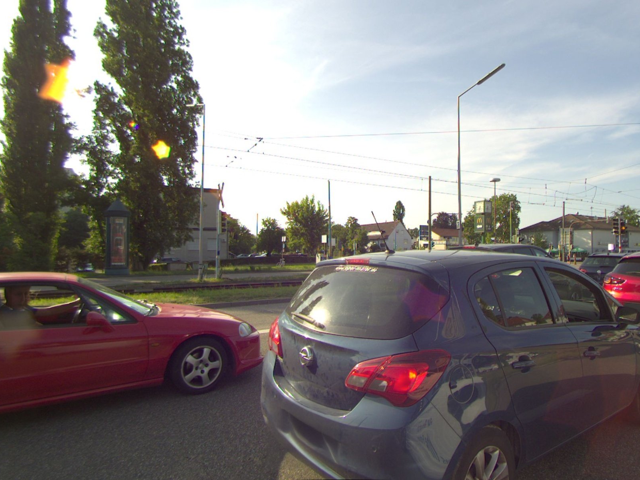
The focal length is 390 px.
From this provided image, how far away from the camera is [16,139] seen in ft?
114

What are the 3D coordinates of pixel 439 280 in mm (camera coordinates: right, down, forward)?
(648, 209, 2088)

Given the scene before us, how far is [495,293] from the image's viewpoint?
2.17 metres

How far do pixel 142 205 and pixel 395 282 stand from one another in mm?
35995

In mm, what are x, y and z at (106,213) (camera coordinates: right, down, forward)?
(-14743, -1734, 28389)

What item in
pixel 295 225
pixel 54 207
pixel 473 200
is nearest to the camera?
pixel 473 200

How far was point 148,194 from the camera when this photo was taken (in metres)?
34.4

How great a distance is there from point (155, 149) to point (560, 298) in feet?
121

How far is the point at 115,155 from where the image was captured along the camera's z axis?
36076 millimetres

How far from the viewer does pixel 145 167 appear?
111 ft

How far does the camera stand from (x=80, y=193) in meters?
34.1

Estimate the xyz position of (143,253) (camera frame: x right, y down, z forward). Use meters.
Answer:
(-15.87, 1.15, 36.75)

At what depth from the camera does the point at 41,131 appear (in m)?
35.4

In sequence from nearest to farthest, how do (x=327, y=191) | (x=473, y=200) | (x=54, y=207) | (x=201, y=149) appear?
(x=201, y=149) → (x=473, y=200) → (x=54, y=207) → (x=327, y=191)

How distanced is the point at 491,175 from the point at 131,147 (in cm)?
4518

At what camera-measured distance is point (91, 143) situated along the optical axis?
110 feet

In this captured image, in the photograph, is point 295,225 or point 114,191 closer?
point 114,191

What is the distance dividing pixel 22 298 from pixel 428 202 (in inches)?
1658

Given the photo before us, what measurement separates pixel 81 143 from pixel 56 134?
17.8 ft

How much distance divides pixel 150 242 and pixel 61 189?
8.36 meters

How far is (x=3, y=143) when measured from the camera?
35.3m

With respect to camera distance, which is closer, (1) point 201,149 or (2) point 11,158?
(1) point 201,149

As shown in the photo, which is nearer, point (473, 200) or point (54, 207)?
point (473, 200)
